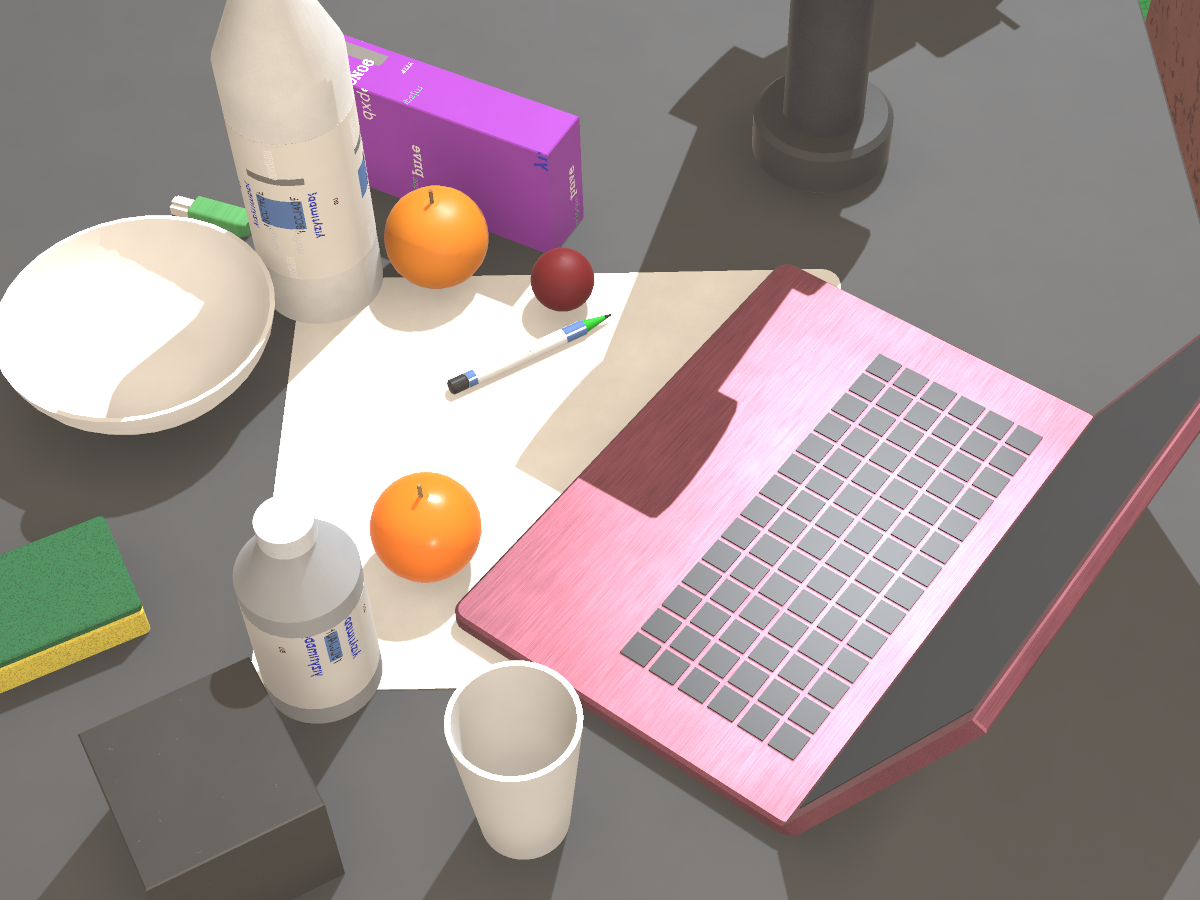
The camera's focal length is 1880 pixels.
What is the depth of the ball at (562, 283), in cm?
116.4
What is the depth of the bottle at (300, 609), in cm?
93.2
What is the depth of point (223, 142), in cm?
129.1
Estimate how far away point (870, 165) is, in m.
1.236
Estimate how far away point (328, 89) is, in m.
1.052
